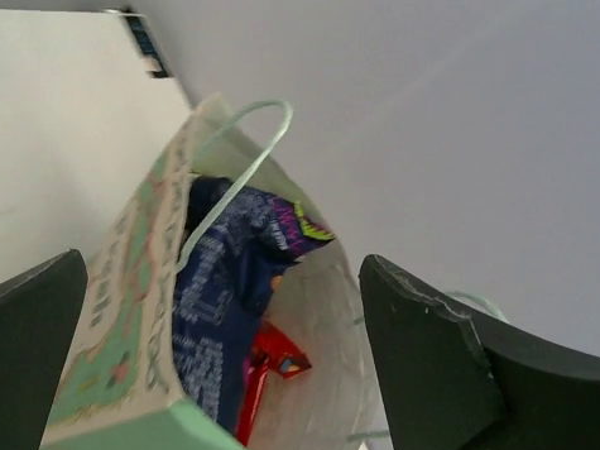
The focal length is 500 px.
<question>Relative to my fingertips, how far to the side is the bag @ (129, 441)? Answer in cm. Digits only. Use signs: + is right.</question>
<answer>-5.2</answer>
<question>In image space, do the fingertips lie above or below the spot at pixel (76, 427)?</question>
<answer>above</answer>
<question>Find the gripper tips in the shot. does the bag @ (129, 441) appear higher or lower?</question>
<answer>lower</answer>
